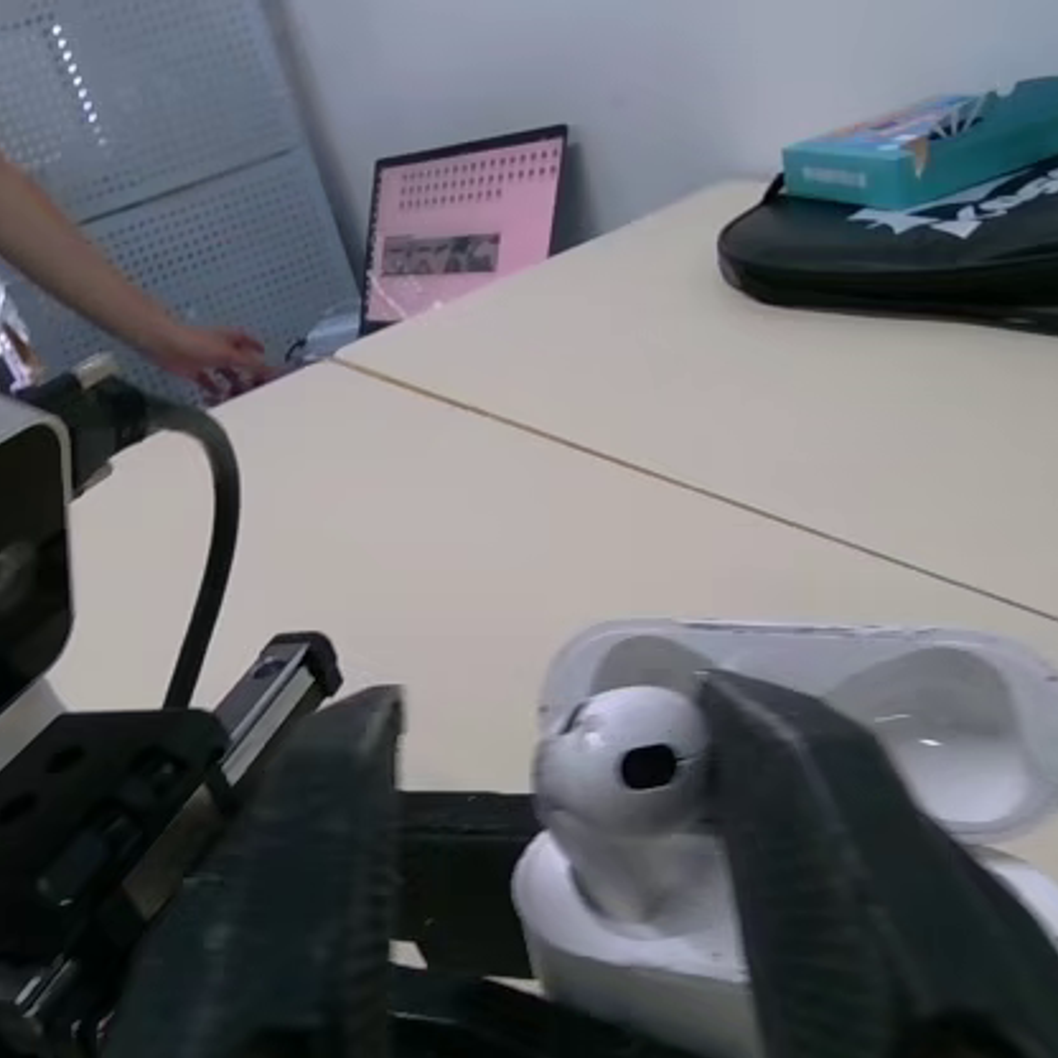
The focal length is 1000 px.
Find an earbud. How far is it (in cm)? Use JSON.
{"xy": [624, 764], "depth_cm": 9.7}
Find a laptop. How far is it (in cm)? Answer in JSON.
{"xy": [464, 214], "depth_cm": 104.0}
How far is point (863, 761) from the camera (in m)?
0.075
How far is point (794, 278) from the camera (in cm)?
55.4
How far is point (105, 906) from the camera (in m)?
0.126
